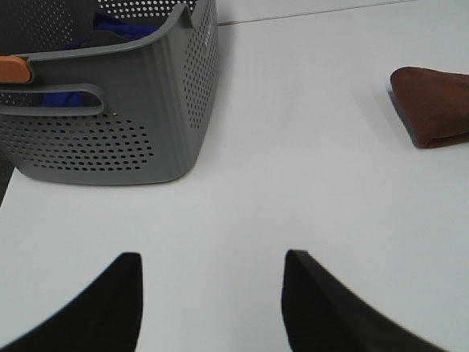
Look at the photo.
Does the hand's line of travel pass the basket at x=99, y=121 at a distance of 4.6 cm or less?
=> No
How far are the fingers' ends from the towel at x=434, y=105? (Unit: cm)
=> 42.7
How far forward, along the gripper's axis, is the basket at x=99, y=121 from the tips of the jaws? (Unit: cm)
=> 28.2
